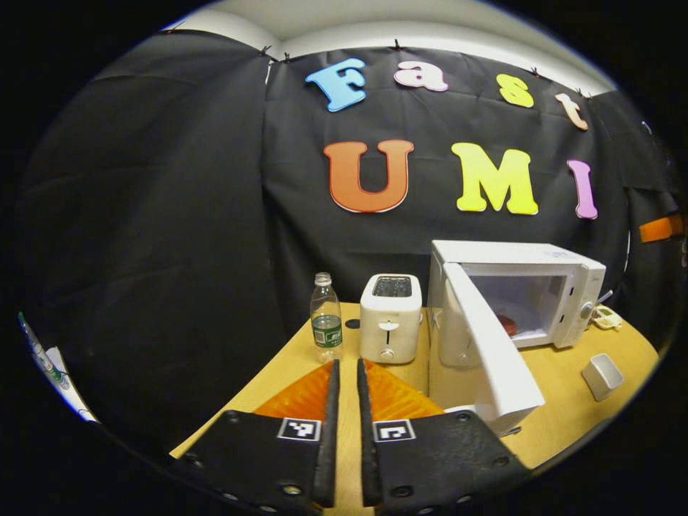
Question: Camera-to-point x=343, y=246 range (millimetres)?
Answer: 755

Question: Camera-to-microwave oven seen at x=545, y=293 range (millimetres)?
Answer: 373

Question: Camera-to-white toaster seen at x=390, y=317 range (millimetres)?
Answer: 387

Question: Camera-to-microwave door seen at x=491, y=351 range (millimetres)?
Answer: 112

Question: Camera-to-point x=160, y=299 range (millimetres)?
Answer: 480

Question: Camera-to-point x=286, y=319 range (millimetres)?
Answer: 863

